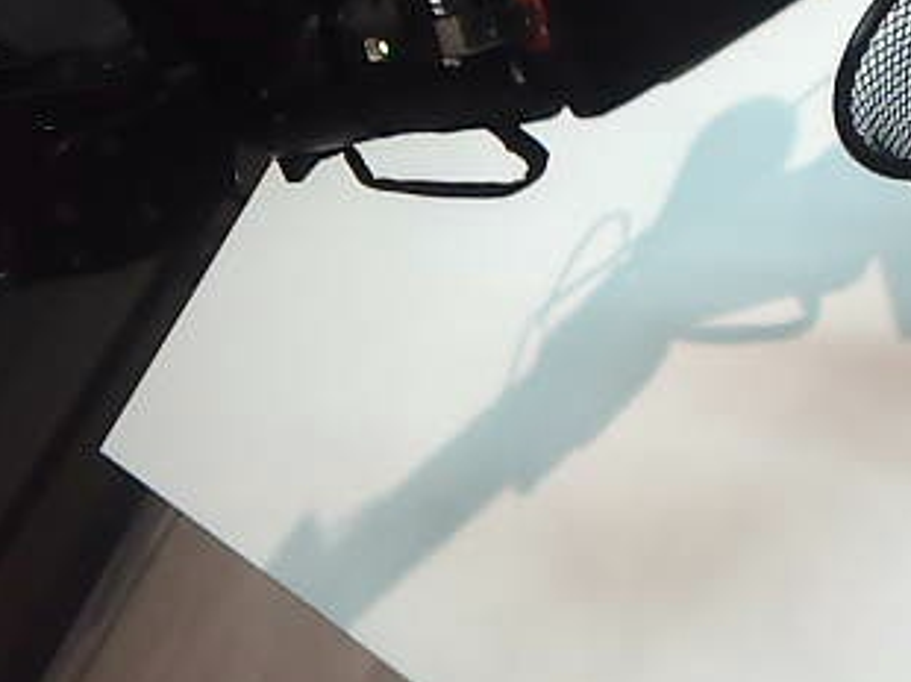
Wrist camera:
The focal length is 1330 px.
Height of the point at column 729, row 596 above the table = 0 mm
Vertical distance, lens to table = 314 mm
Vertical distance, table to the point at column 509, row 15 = 188 mm
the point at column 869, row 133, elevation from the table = 89 mm
